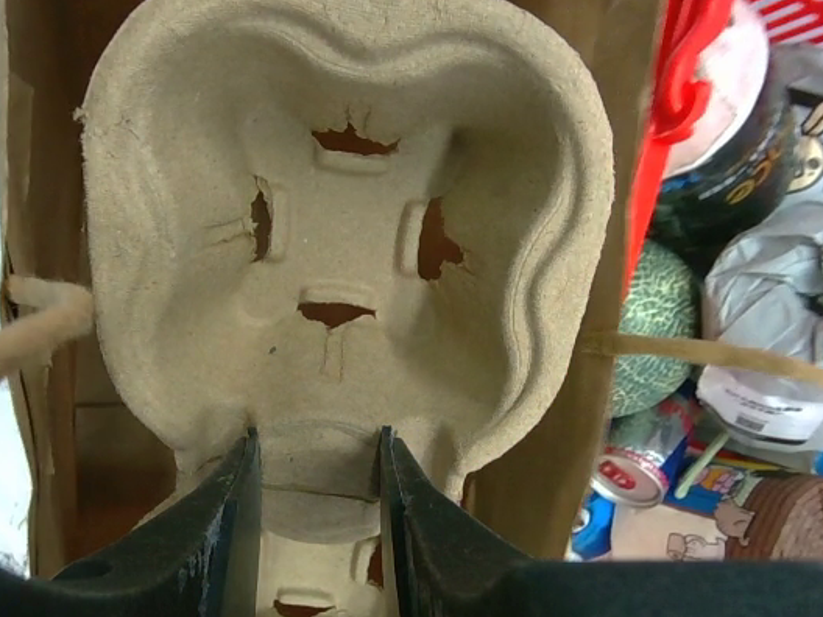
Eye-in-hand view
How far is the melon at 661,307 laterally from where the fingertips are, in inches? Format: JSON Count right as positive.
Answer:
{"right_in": 7.3}
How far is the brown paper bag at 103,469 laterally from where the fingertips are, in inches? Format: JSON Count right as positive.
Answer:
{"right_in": -5.9}
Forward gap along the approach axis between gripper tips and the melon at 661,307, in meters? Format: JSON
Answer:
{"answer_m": 0.167}
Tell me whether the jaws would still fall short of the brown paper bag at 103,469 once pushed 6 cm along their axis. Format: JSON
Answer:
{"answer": true}
